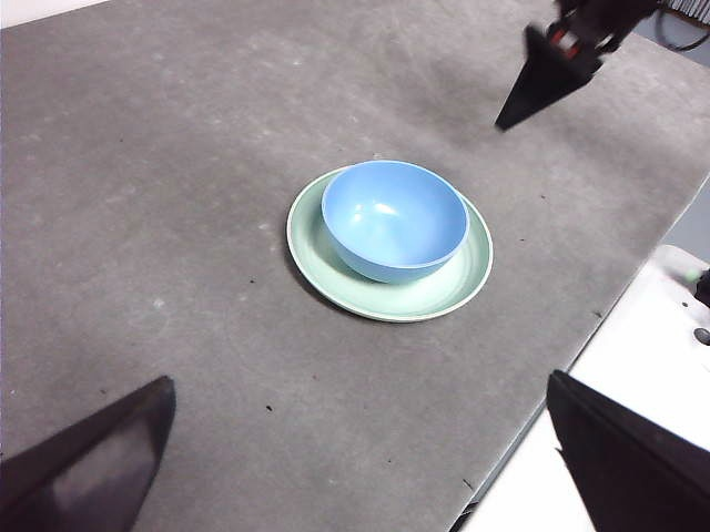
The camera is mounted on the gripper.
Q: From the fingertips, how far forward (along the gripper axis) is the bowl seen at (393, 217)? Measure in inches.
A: Around 15.7 inches.
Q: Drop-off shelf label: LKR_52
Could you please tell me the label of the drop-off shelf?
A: The drop-off shelf label is LKR_52.
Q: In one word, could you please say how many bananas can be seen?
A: Zero
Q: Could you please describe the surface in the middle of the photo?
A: A flat, mottled grey surface
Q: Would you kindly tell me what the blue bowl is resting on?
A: A pale green plate
